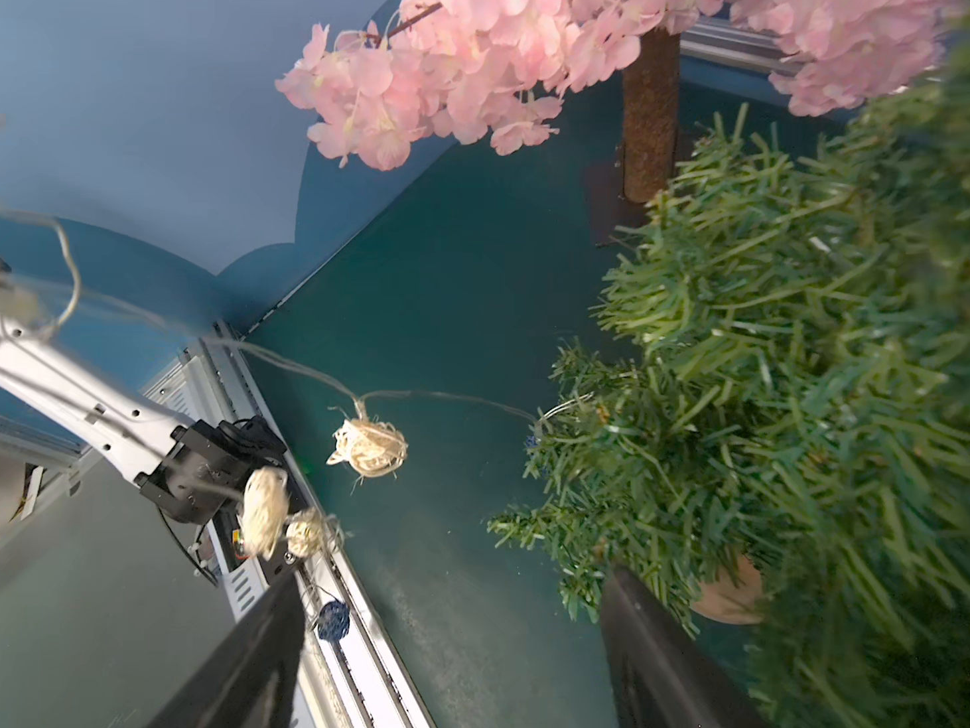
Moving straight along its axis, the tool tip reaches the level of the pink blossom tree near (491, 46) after 8.9in.
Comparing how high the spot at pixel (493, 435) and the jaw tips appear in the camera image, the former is higher.
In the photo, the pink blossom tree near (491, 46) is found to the right of the gripper.
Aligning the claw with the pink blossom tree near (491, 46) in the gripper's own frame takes 1.0in right and 4.6in up.
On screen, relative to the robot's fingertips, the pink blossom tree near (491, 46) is higher.
